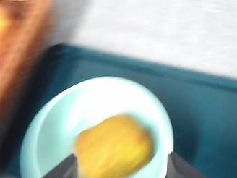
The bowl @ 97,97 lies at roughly 29.8 cm from the camera.
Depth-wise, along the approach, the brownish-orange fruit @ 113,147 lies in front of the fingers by 12.7 cm.
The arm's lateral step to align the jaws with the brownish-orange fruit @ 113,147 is 0.6 cm to the left.
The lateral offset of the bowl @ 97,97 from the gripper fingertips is 2.2 cm to the left.
